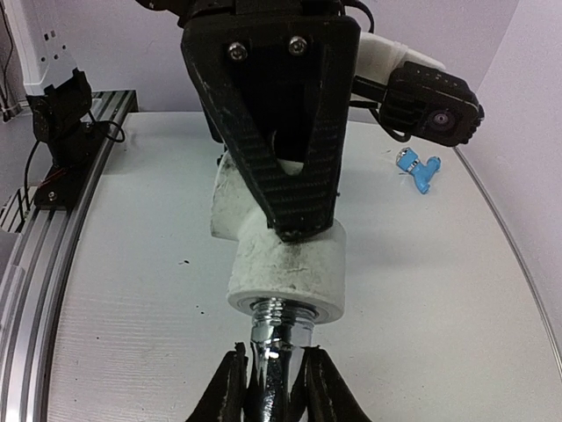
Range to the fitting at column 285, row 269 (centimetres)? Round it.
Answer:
~8 centimetres
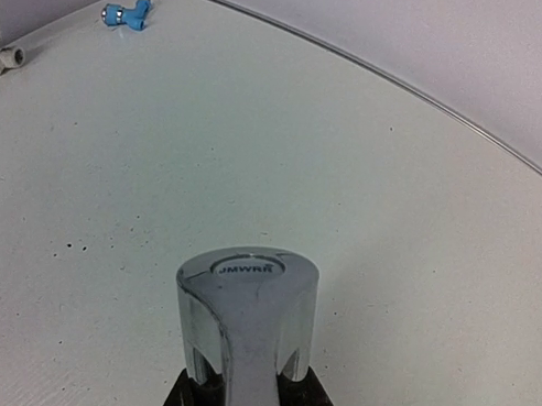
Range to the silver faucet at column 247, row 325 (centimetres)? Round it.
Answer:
~7 centimetres
